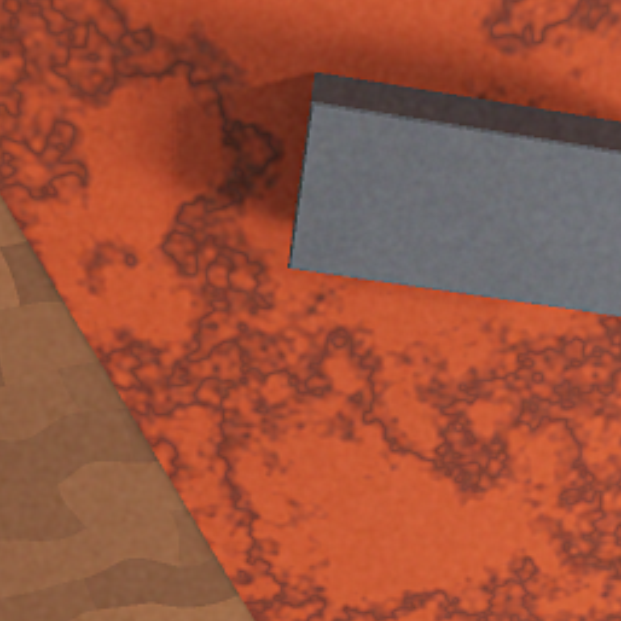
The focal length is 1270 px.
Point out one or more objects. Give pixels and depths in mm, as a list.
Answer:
- block [479, 196]: 256 mm

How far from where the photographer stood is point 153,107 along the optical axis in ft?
0.903

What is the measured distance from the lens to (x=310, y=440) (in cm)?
31.0

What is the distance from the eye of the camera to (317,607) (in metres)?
0.332

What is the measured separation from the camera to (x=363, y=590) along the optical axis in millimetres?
329

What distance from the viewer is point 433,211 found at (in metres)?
0.258
